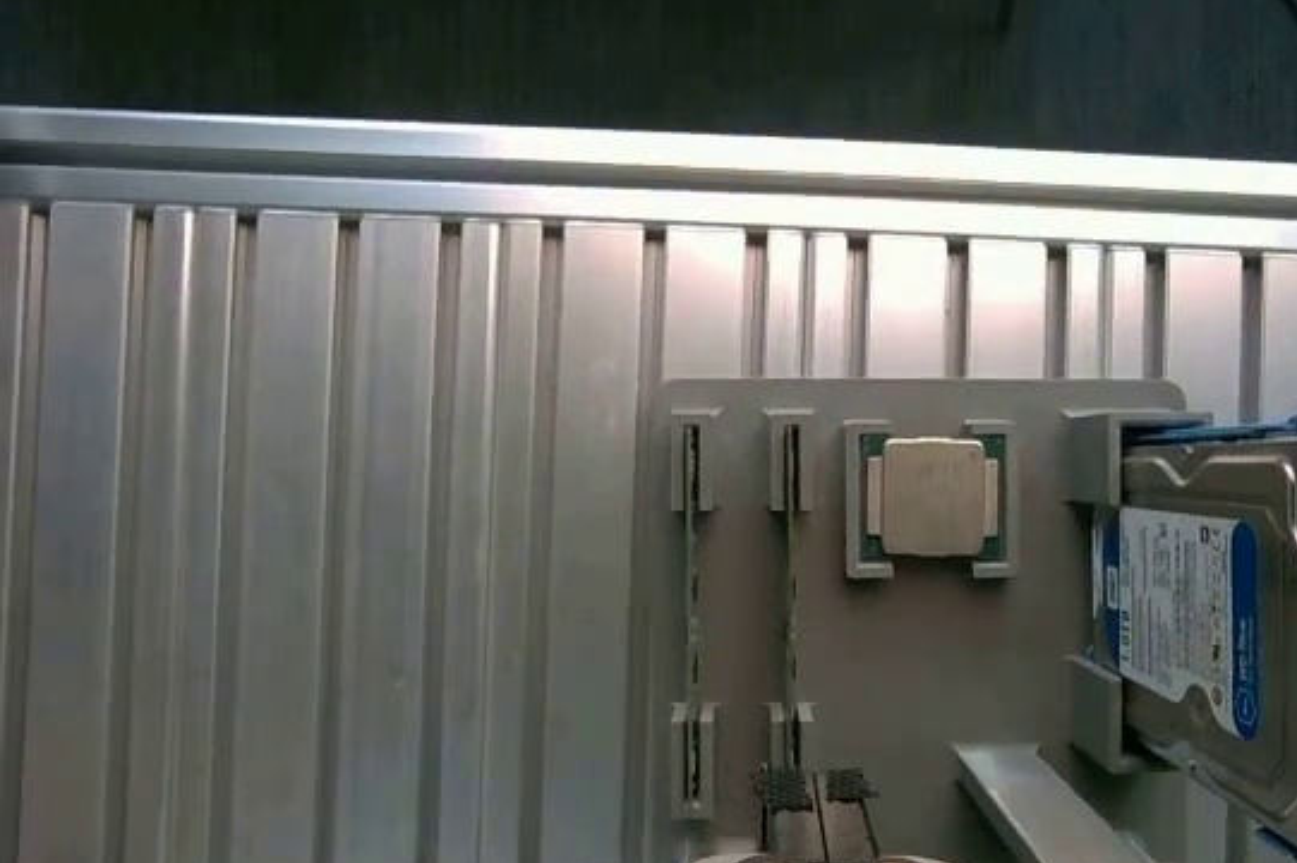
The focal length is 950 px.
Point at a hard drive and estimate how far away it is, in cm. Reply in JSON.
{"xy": [1264, 662], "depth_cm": 24.3}
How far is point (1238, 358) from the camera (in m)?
0.38
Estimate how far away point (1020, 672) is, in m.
0.36
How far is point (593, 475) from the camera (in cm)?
36.7
